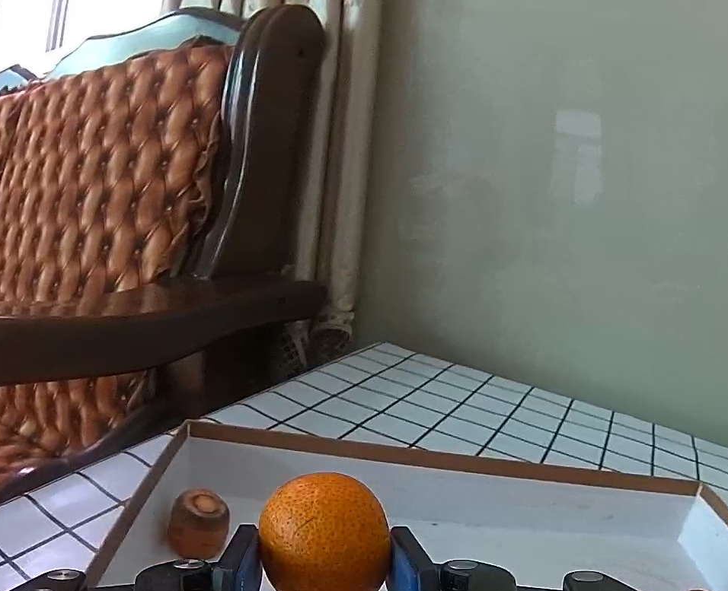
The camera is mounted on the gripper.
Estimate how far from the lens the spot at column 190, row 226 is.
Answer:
22.9 in
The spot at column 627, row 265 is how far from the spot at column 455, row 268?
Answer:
8.0 in
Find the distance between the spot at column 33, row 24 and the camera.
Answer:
47.6 in
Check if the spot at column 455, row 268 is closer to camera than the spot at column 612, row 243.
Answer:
no
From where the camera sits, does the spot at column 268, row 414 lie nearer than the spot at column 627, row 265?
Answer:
yes
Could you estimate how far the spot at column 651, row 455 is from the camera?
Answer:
17.8 in
